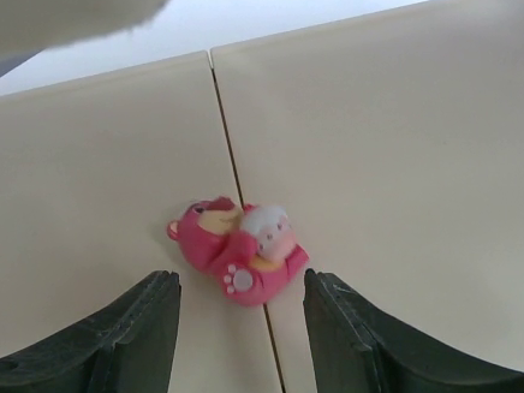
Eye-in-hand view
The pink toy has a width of 2.0 inches.
